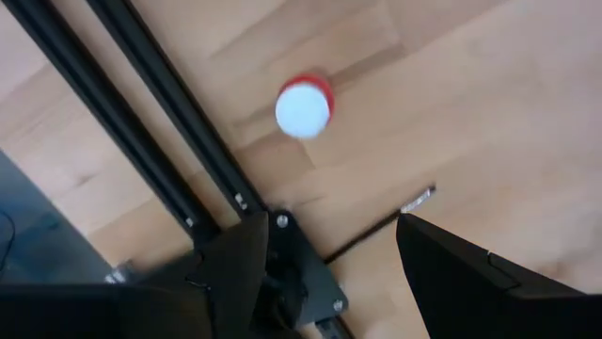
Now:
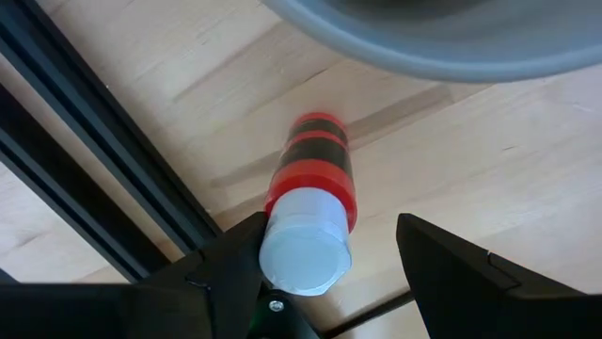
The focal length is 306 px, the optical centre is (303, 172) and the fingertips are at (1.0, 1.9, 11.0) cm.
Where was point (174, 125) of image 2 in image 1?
[208, 77]
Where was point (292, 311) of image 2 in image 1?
[296, 231]
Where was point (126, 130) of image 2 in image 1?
[174, 79]
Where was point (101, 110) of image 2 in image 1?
[159, 61]
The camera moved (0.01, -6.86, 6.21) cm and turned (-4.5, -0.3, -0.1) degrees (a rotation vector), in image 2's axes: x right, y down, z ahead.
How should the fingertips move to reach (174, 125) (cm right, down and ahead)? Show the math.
In image 1: (208, 77)
Lens distortion: small
With the camera's turn undone = (208, 77) rotated by (4.5, 0.3, 0.1) degrees = (207, 50)
Disparity in y = 50 - 125 = -75 px
Pixels from centre = 50 - 172 = -122 px
Depth = (focal length * move down - pixels from centre * move ahead) / disparity = (306 * (-6.86) - (-122) * 6.21) / (-75) = (-2099.16 - (-757.62)) / (-75) = -1341.54 / (-75) = 17.9 cm
Right of the camera = (x - centre x) * depth / focal length = (174 - 303) * 17.9 / 306 = -7.5 cm
Down from the camera = (y - centre y) * depth / focal length = (125 - 172) * 17.9 / 306 = -2.7 cm
From the fingertips = (right, down, depth) - fingertips = (-7.5, -2.7, 17.9) - (1.0, 1.9, 11.0) = (-8.5, -4.6, 6.9) cm
Between the fingers? no
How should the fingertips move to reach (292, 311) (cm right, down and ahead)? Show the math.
In image 1: (296, 231)
Lens distortion: small
With the camera's turn undone = (296, 231) rotated by (4.5, 0.3, 0.1) degrees = (298, 206)
Disparity in y = 206 - 311 = -105 px
Pixels from centre = 206 - 172 = 34 px
Depth = (focal length * move down - pixels from centre * move ahead) / disparity = (306 * (-6.86) - 34 * 6.21) / (-105) = (-2099.16 - 211.14) / (-105) = -2310.3 / (-105) = 22.0 cm
Right of the camera = (x - centre x) * depth / focal length = (292 - 303) * 22.0 / 306 = -0.8 cm
Down from the camera = (y - centre y) * depth / focal length = (311 - 172) * 22.0 / 306 = 10.0 cm
From the fingertips = (right, down, depth) - fingertips = (-0.8, 10.0, 22.0) - (1.0, 1.9, 11.0) = (-1.8, 8.1, 11.0) cm
Between the fingers? no
